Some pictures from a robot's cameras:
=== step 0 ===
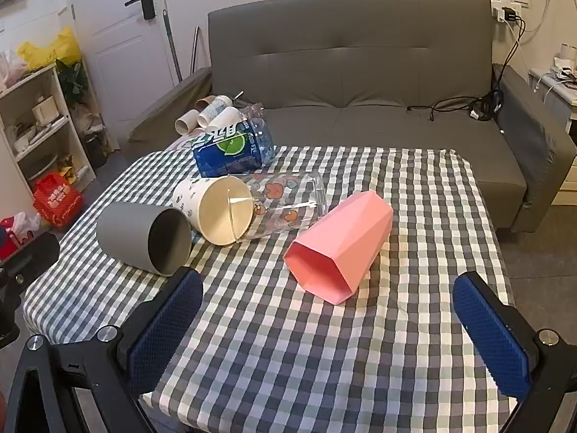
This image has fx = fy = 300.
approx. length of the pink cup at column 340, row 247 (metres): 0.108
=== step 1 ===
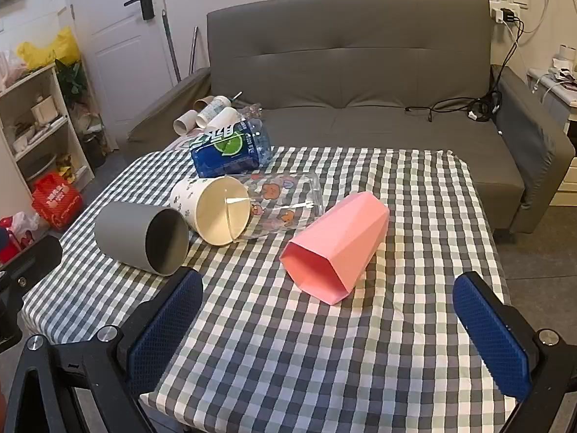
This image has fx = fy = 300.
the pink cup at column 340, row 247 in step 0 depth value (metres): 0.225
